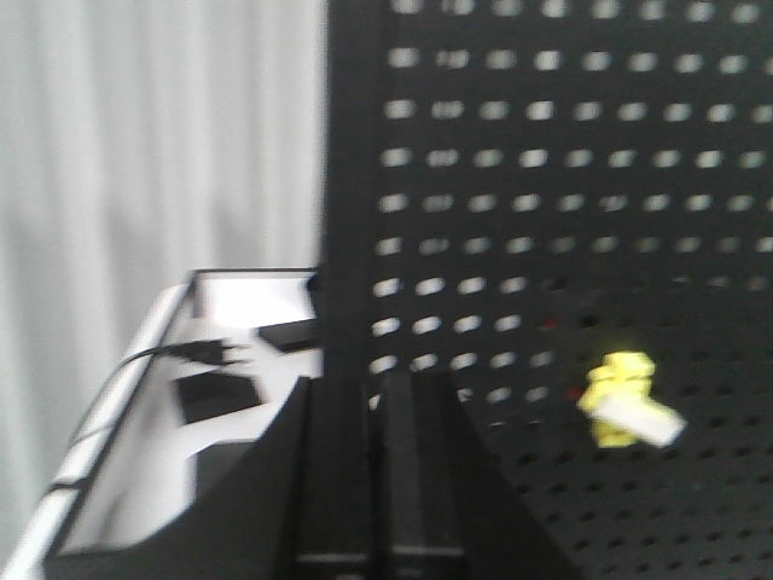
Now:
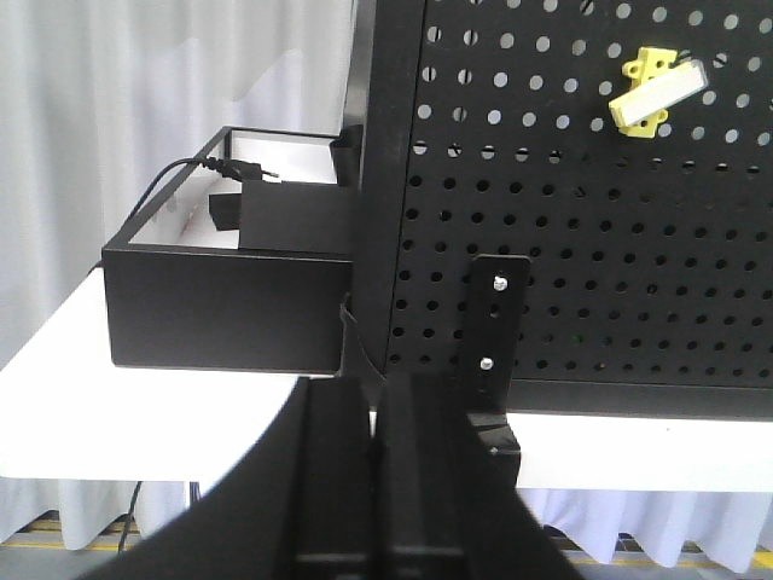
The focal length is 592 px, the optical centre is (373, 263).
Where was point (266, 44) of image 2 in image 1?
[235, 153]
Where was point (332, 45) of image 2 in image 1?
[303, 150]
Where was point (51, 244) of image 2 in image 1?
[26, 369]
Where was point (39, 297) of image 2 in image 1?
[17, 423]
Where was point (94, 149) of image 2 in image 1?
[66, 267]
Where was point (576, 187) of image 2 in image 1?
[553, 485]
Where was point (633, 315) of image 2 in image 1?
out of view
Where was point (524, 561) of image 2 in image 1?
on the gripper
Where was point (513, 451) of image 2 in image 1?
out of view
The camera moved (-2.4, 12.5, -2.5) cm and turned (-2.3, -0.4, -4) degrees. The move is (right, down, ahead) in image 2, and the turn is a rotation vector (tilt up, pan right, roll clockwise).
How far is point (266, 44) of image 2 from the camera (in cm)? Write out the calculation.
Same point in image 1: (235, 153)
Lens distortion: small
Corrected for the turn = (235, 153) rotated by (2.3, 0.4, 4) degrees = (247, 119)
Parallax in y = 119 − 44 = 75 px
Pixels from centre = 119 − 263 = -144 px
Depth = (focal length × move down − pixels from centre × move ahead) / parallax = (592 × 12.5 − (-144) × (-2.5)) / 75 = (7400 − 360) / 75 = 7040 / 75 = 93.9 cm
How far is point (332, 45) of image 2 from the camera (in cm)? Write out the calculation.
Same point in image 1: (303, 150)
Lens distortion: small
Corrected for the turn = (303, 150) rotated by (2.3, 0.4, 4) degrees = (316, 121)
Parallax in y = 121 − 45 = 76 px
Pixels from centre = 121 − 263 = -142 px
Depth = (focal length × move down − pixels from centre × move ahead) / parallax = (592 × 12.5 − (-142) × (-2.5)) / 76 = (7400 − 355) / 76 = 7045 / 76 = 92.7 cm
